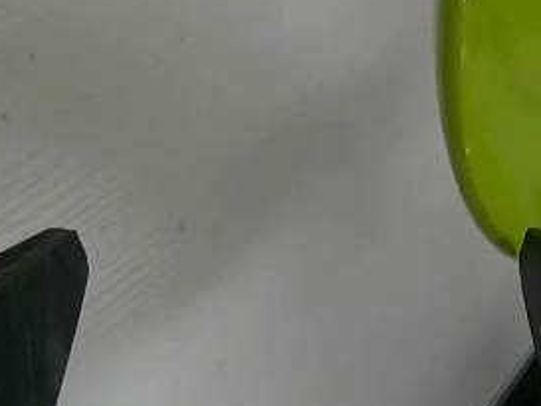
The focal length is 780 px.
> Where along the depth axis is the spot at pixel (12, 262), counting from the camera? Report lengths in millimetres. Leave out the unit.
125
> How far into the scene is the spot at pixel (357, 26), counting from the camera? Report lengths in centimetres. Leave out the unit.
36.3
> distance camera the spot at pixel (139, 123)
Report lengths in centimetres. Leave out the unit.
28.2
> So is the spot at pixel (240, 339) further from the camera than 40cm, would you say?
no
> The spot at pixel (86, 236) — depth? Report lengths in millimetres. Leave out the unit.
272
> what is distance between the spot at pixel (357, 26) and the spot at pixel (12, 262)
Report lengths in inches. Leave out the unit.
10.6
